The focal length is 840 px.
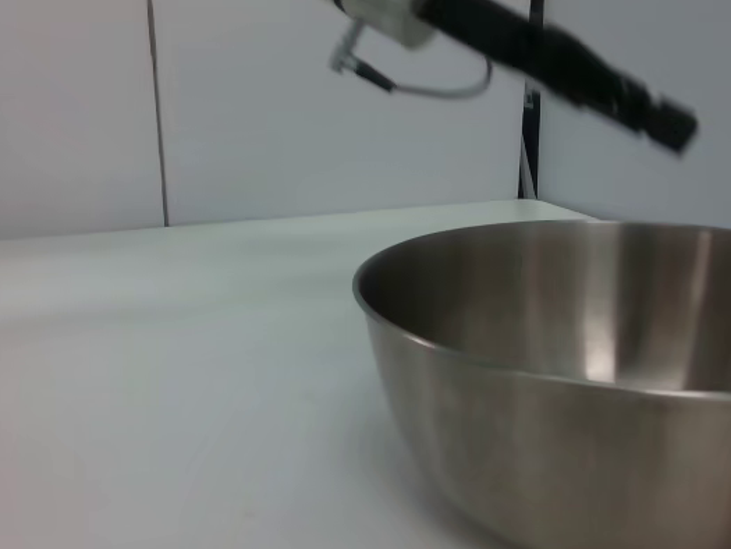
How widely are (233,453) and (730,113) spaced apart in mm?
501

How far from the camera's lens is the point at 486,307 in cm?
46.9

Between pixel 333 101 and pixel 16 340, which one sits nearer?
pixel 16 340

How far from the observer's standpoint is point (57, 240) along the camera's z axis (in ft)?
2.797

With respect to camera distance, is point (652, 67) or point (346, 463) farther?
point (652, 67)

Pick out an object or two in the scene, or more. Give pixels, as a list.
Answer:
- bowl (609,393)

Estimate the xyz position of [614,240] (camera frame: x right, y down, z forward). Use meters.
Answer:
(0.138, -0.019, 0.467)

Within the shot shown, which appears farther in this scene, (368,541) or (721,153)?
(721,153)

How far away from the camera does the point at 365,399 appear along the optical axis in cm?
50.4

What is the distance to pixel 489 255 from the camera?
47.1cm

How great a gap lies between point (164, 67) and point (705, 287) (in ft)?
1.911

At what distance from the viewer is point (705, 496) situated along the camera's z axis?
280 mm

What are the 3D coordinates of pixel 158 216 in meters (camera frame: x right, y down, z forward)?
(-0.216, -0.060, 0.879)

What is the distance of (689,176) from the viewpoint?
75.1 cm

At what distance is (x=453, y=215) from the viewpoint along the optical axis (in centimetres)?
92.8

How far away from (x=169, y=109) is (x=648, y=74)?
1.518 ft

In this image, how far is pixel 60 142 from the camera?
0.829m

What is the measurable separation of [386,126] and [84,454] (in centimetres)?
56.4
